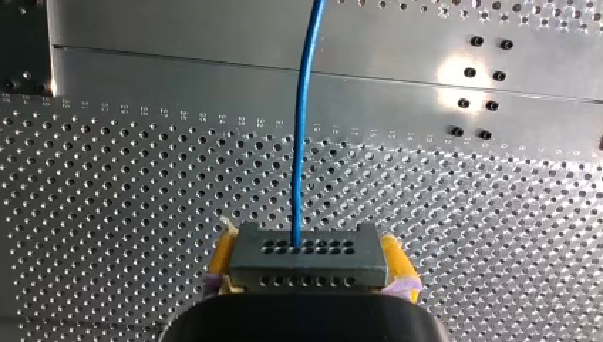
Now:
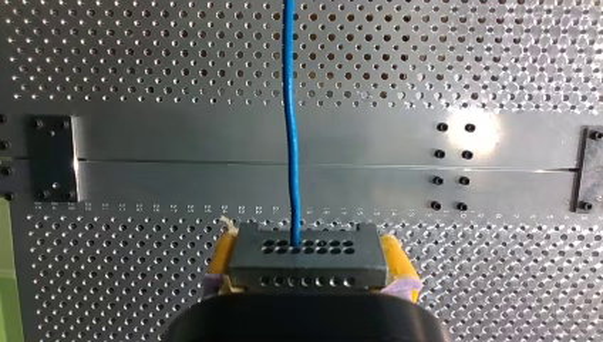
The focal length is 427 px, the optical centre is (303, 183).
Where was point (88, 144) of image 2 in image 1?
[66, 28]
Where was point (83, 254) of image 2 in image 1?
[59, 158]
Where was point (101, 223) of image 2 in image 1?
[80, 124]
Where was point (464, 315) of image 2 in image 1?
[470, 252]
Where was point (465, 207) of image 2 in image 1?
[489, 135]
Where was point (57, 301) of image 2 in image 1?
[29, 209]
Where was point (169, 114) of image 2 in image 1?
[162, 2]
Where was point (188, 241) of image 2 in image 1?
[179, 152]
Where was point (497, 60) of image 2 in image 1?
out of view
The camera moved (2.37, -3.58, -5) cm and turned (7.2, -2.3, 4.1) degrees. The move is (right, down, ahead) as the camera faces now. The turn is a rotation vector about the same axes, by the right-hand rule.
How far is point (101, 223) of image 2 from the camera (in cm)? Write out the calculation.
Same point in image 1: (80, 124)
Lens distortion: small
Corrected for the turn = (80, 124) rotated by (-7.2, 2.3, -4.1) degrees = (101, 194)
Disparity in y = 194 - 223 = -29 px
Pixels from centre = 194 - 183 = 11 px
Depth = (focal length * move down - pixels from centre * move ahead) / disparity = (427 * (-3.58) - 11 * (-5)) / (-29) = (-1528.66 - (-55)) / (-29) = -1473.66 / (-29) = 50.8 cm
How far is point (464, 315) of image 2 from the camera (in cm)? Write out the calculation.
Same point in image 1: (470, 252)
Lens distortion: small
Corrected for the turn = (470, 252) rotated by (-7.2, 2.3, -4.1) degrees = (502, 297)
Disparity in x = 502 - 464 = 38 px
Pixels from centre = 502 - 303 = 199 px
Depth = (focal length * move right - pixels from centre * move ahead) / disparity = (427 * 2.37 - 199 * (-5)) / 38 = (1011.99 - (-995)) / 38 = 2006.99 / 38 = 52.8 cm
